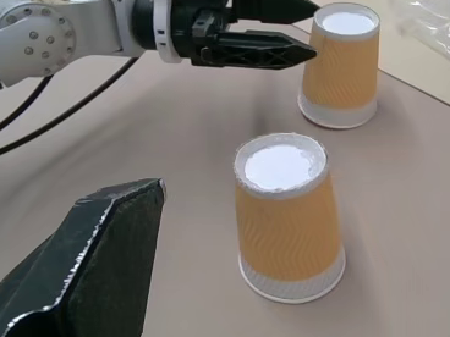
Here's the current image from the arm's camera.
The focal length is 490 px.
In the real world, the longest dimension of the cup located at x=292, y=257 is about 104 millimetres.
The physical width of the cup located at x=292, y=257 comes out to 58 millimetres.
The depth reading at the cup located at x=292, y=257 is 271 millimetres.
